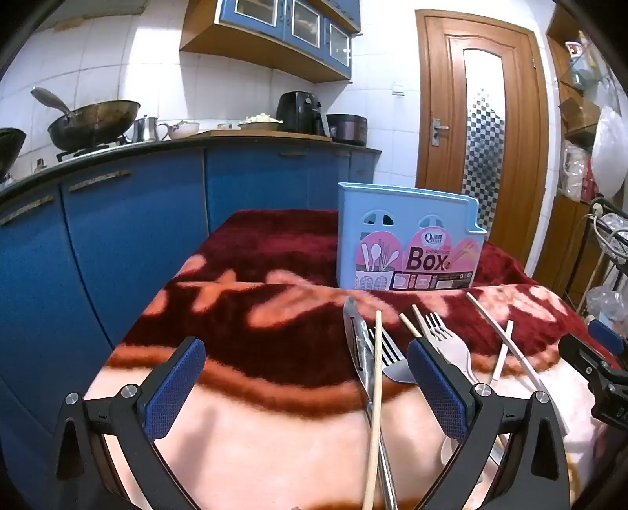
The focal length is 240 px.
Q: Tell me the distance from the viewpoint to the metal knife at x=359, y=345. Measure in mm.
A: Maybe 177 mm.
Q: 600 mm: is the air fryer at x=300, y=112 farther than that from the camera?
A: Yep.
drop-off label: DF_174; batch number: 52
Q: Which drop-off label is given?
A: The drop-off label given is DF_174.
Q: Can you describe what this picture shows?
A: Gripper jaws reach toward cutlery and chopsticks lying on a red and cream patterned blanket in front of a light blue plastic box, in a kitchen with blue cabinets and a wooden door.
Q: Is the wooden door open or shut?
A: It is shut.
